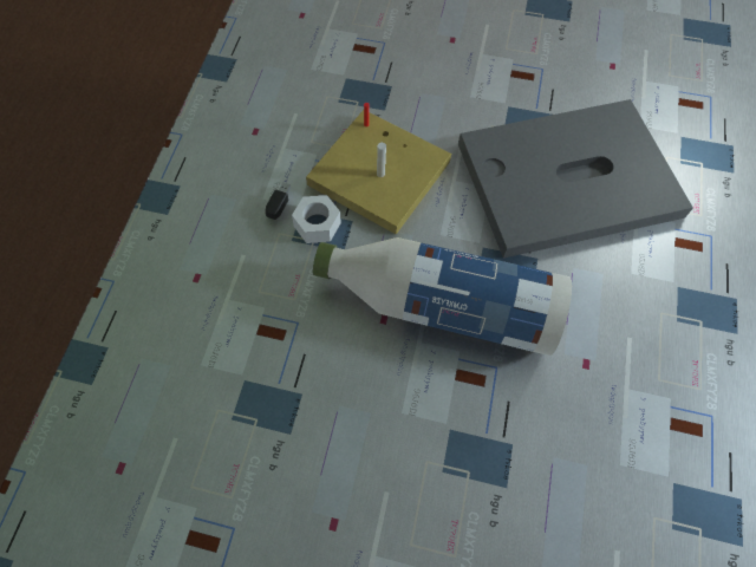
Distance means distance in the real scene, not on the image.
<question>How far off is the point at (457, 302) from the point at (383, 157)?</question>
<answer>~6 inches</answer>
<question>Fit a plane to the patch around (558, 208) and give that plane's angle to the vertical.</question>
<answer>~90°</answer>
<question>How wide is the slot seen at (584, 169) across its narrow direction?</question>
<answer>~1 inch</answer>
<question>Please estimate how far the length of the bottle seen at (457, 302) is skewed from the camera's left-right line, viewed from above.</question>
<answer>~14°</answer>
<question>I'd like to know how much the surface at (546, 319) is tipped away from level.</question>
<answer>~36°</answer>
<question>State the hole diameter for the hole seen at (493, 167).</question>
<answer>~1 inch</answer>
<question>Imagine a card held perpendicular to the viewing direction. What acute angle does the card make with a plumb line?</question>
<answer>~63°</answer>
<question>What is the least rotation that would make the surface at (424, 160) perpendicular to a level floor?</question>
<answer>~90°</answer>
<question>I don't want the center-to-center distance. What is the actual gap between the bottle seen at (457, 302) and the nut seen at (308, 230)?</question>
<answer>~1 inch</answer>
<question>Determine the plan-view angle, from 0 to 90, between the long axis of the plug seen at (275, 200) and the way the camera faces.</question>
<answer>~19°</answer>
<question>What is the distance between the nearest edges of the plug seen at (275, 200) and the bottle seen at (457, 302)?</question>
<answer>~3 inches</answer>
